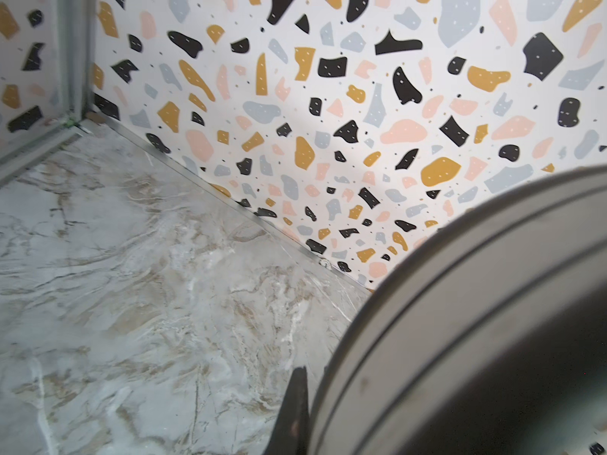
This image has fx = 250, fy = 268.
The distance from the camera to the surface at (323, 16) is 0.351 m.
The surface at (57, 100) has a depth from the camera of 0.476 m.
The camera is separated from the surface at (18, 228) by 0.355 m.
